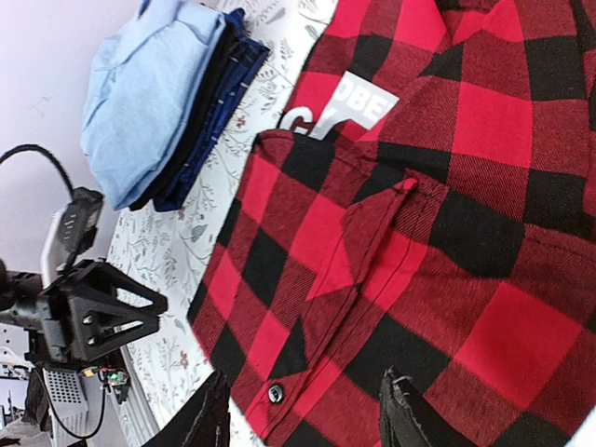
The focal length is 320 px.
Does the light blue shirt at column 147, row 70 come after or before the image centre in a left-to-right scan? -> Before
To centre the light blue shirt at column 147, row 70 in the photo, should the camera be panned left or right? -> Left
